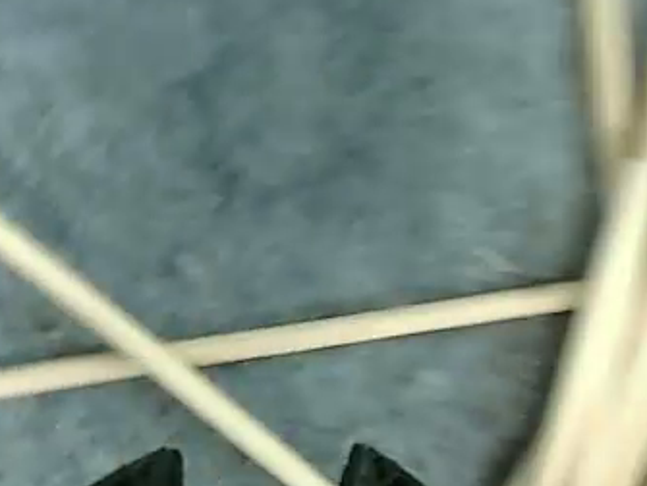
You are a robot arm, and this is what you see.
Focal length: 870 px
### Estimate depth: the spot at pixel (520, 2). A rough figure will do. Answer in a sentence.
The spot at pixel (520, 2) lies at roughly 19 centimetres from the camera.

### Calculate the distance from the spot at pixel (149, 43) to the spot at pixel (261, 132). A rough figure will do. Answer in a sentence.
From the spot at pixel (149, 43) to the spot at pixel (261, 132) it is 3 centimetres.

### How distant is the spot at pixel (617, 280) from the grey mat seen at (180, 41)? A rough figure will do. Answer in a sentence.
The grey mat seen at (180, 41) and the spot at pixel (617, 280) sit about 10 centimetres from each other.

### Tell me the distance from the camera to the grey mat seen at (180, 41). A rough figure will do. Answer in a sentence.
The camera is separated from the grey mat seen at (180, 41) by 18 centimetres.

### Estimate the camera's range to the spot at pixel (149, 43). A rough figure will do. Answer in a sentence.
The spot at pixel (149, 43) is at a depth of 17 centimetres.

### From where this photo was taken, how far away is the spot at pixel (221, 361)? A rough figure will do. Answer in a sentence.
Seen from the camera, the spot at pixel (221, 361) lies at a depth of 17 centimetres.

